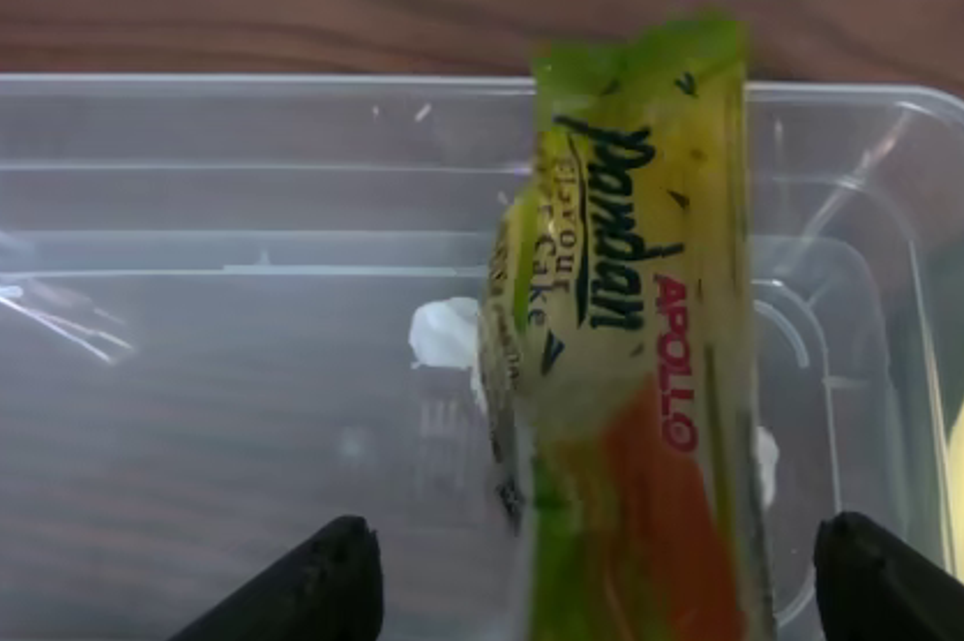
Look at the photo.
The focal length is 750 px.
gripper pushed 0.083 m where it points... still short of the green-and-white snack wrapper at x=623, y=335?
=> No.
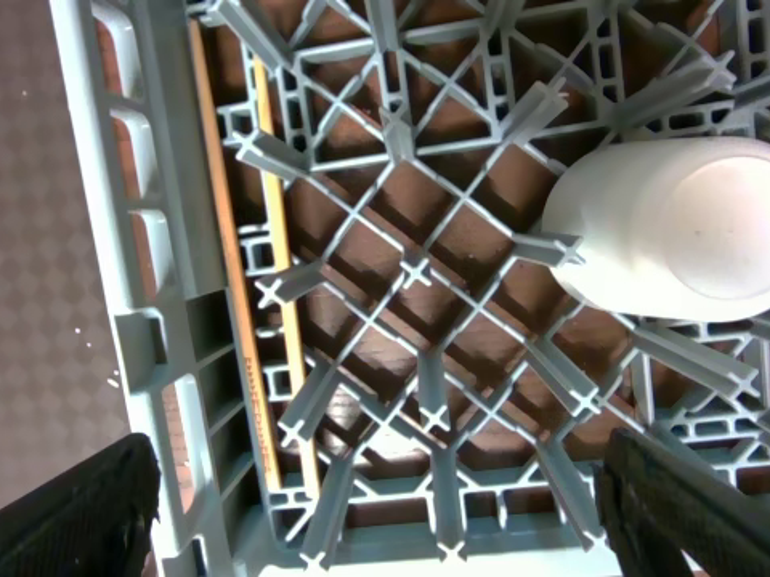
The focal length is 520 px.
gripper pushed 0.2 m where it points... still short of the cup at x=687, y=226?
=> No.
